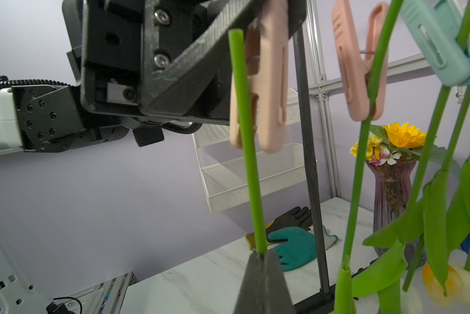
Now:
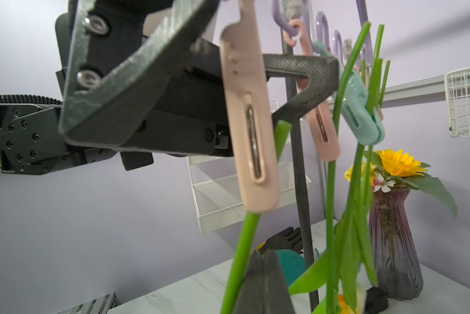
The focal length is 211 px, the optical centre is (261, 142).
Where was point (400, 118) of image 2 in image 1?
[406, 93]
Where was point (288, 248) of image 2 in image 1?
[296, 225]
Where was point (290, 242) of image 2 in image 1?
[298, 220]
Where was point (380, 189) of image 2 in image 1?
[386, 162]
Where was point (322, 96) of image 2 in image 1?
moved
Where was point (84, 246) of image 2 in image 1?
[101, 229]
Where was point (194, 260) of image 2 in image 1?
[206, 240]
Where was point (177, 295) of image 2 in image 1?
[191, 272]
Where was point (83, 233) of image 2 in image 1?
[99, 217]
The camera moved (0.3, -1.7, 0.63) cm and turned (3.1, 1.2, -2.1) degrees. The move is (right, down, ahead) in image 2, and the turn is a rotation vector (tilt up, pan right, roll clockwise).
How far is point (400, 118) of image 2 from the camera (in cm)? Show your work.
In image 1: (406, 93)
Lens distortion: small
Corrected for the turn = (406, 93) rotated by (-3.1, -1.2, 2.1) degrees = (400, 111)
Disparity in y = 111 - 118 = -7 px, too small to triangulate
Depth ~ 53.0 cm
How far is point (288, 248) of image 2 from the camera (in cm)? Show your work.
In image 1: (296, 225)
Lens distortion: small, but non-square pixels can throw off triangulation
Depth ~ 61.5 cm
